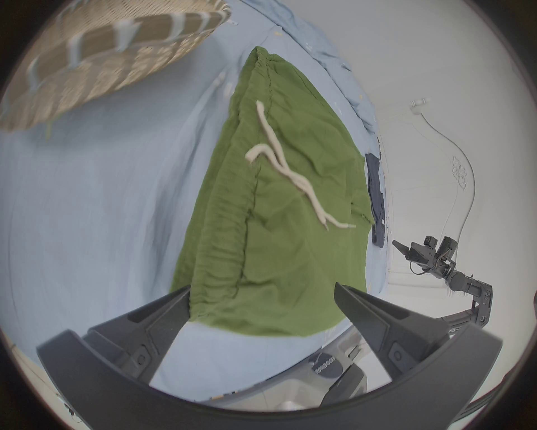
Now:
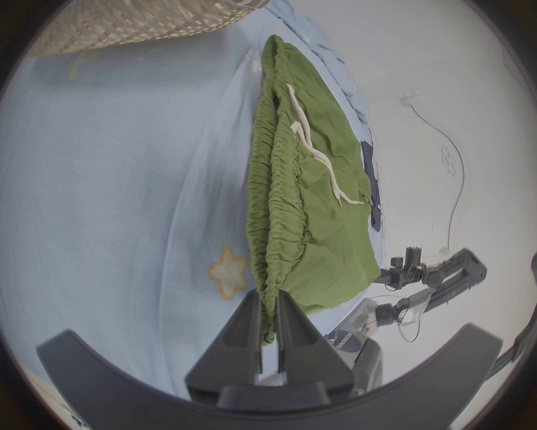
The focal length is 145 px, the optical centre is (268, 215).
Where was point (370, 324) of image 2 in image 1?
[363, 345]
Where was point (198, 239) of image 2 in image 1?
[150, 283]
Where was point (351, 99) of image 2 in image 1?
[357, 108]
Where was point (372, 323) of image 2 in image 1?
[365, 344]
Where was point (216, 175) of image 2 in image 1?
[164, 227]
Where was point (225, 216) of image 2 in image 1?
[173, 263]
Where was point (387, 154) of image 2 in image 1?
[395, 165]
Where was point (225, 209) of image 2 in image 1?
[173, 258]
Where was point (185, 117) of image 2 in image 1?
[135, 172]
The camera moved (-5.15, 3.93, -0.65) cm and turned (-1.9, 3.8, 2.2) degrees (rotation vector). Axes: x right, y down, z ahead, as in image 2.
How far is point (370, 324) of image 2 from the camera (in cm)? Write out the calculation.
Same point in image 1: (363, 345)
Lens distortion: too large to triangulate
Depth: about 36.7 cm
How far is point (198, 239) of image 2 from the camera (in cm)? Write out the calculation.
Same point in image 1: (150, 283)
Lens distortion: too large to triangulate
Depth: about 9.1 cm
